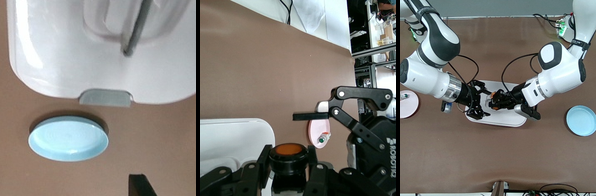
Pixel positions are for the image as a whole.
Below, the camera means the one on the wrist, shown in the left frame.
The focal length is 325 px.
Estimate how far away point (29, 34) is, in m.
0.332
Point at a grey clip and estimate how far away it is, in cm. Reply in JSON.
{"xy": [106, 99], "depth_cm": 40.3}
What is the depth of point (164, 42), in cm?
33.6
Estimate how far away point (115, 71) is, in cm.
36.8
